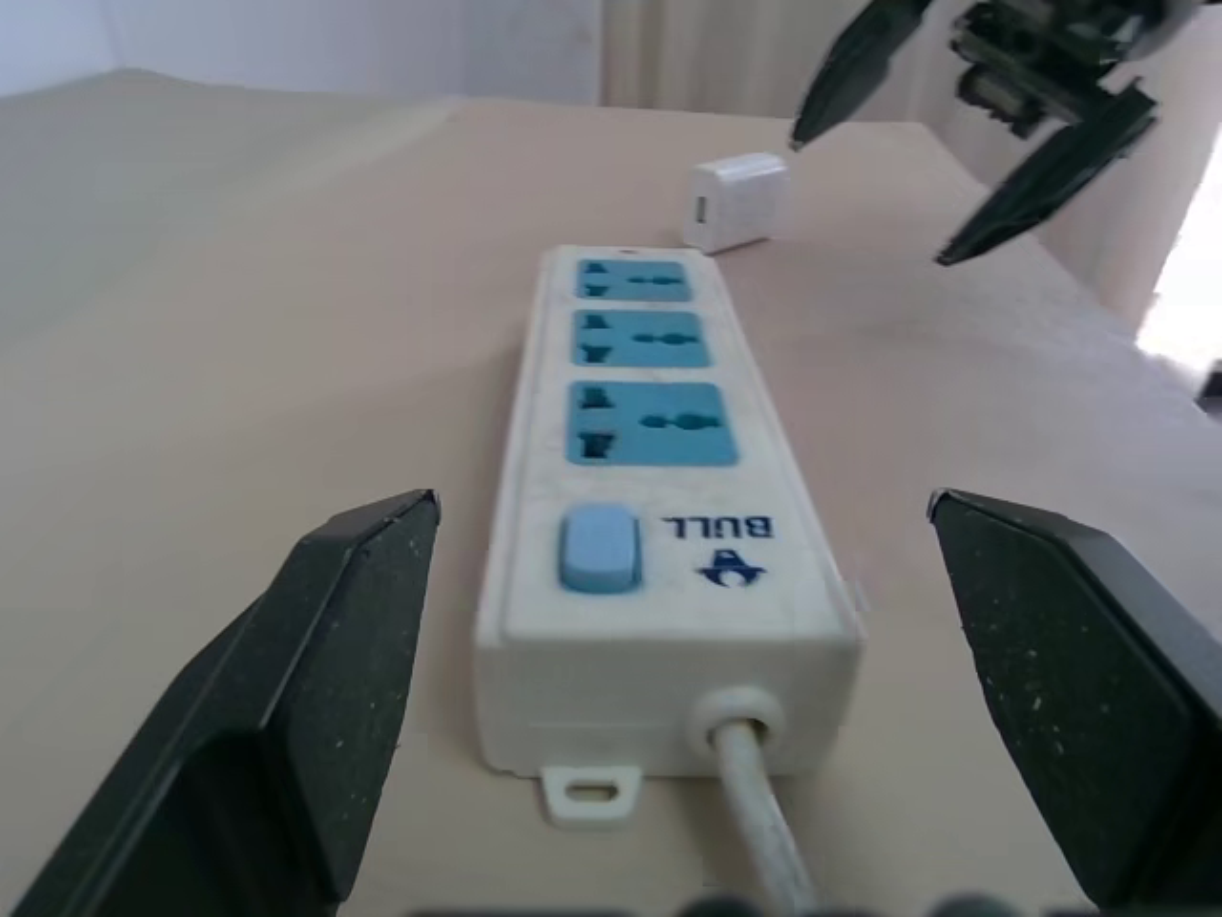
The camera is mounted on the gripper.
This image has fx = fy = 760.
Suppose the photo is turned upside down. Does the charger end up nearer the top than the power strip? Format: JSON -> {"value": "no"}
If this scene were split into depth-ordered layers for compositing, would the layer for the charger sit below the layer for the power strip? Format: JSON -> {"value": "yes"}
